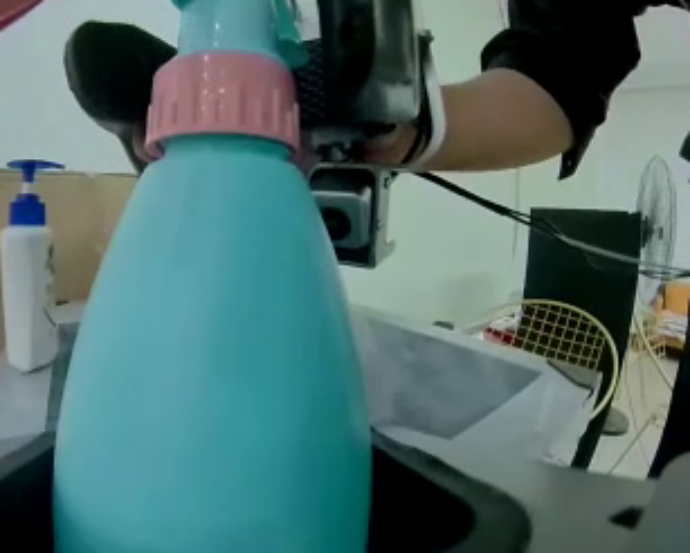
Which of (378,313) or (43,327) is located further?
(378,313)

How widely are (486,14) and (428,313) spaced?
1.74 meters

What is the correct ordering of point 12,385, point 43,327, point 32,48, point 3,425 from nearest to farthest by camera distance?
point 3,425, point 12,385, point 43,327, point 32,48

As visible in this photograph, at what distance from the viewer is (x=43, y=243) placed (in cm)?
18.7

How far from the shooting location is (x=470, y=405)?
1.348ft

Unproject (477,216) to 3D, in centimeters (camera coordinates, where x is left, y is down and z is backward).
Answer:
(-67.9, -29.2, -179.4)

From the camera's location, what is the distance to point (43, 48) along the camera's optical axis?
1.079 ft

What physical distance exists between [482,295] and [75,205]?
6.487ft

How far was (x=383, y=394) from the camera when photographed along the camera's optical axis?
0.51 metres

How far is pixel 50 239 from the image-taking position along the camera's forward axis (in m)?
0.20

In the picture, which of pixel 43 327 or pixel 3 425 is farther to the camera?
pixel 43 327

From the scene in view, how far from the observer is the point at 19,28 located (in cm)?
29.0

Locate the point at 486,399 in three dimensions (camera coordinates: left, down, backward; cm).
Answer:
(-16.6, 13.6, -39.6)

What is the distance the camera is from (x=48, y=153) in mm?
368

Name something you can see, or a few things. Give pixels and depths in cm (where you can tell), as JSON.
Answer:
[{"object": "white pump bottle", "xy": [23, 286], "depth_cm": 17.0}, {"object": "teal spray bottle", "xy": [207, 439]}, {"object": "pink collar", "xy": [223, 106], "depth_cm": 6.9}, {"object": "mesh fan", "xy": [567, 349]}]

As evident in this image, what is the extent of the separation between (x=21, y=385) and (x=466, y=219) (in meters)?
1.78

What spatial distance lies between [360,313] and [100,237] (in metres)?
0.43

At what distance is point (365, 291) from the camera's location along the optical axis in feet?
4.09
